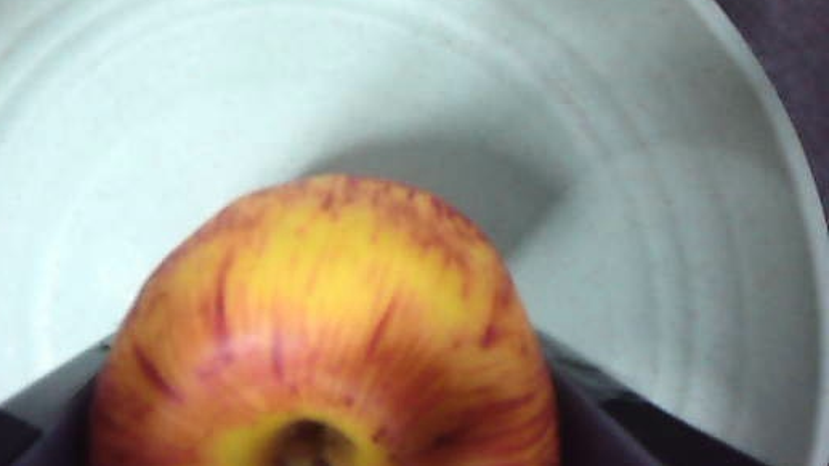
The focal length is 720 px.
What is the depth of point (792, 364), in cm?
12.6
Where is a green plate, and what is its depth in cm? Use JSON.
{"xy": [45, 143], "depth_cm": 15.1}
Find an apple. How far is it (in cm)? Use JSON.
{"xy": [332, 305], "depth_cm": 8.1}
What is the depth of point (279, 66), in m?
0.14
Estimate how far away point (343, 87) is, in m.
0.14
